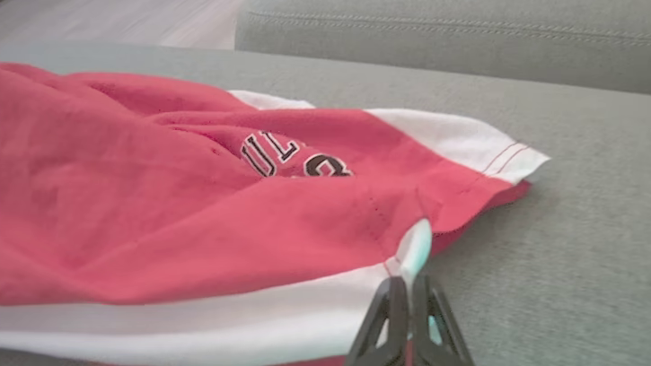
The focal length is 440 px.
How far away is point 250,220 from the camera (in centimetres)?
15.6

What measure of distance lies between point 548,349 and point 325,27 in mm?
441

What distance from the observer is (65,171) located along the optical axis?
7.69 inches

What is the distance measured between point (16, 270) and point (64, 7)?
78.00 inches

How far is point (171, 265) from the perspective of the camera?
0.15m

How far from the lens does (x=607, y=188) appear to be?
0.19m

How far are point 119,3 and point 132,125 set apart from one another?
178.0cm

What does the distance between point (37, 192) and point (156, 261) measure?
70 millimetres

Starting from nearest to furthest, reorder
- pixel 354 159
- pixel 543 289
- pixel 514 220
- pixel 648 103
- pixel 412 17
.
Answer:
pixel 543 289 → pixel 514 220 → pixel 354 159 → pixel 648 103 → pixel 412 17

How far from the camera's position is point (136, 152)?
19.0 cm

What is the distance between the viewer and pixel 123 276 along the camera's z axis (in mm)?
160

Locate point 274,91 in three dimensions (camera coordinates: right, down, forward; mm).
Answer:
(-33, -62, 329)

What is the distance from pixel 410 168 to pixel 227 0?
151.7 cm

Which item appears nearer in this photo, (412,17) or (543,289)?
(543,289)

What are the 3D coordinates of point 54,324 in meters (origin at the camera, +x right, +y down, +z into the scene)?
(-0.094, 0.050, 0.165)

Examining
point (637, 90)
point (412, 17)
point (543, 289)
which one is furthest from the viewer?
point (412, 17)

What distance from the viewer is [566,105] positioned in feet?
0.85

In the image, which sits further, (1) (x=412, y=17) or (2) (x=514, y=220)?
(1) (x=412, y=17)

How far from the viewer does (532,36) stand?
41.1 cm

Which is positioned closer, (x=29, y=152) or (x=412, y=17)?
(x=29, y=152)

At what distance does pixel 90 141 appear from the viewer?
19.6cm

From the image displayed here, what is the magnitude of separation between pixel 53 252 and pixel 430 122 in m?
0.16

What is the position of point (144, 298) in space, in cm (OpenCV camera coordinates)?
(-5.7, 3.7, 14.9)
